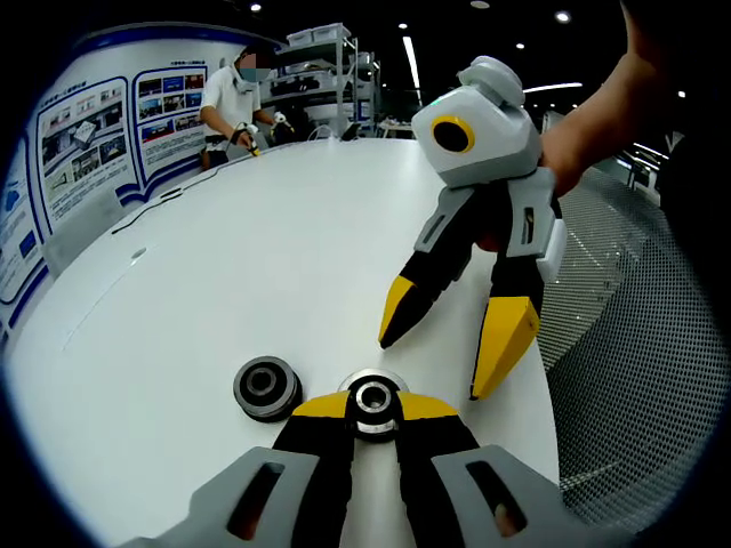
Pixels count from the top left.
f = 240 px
- Find the depth of the spot at (246,424). Roughly is fine.
- 119 mm.
- Give me the depth of the spot at (492,262). Roughly is fine.
- 260 mm.
- So how far away from us is the spot at (326,259) in this picture? Roughly is fine.
- 263 mm.
- Find the difference in distance from the camera, the spot at (223,146) versus the spot at (279,397). Roughly is fine.
- 1026 mm.
